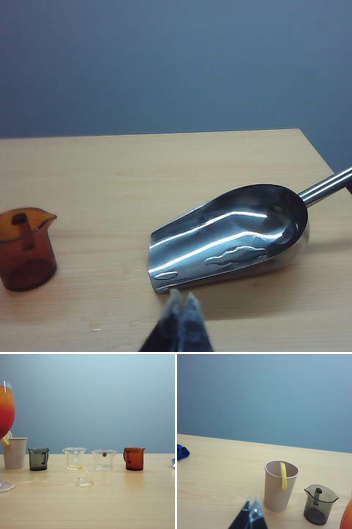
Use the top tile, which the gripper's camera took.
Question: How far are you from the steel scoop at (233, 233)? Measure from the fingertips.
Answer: 0.264 m

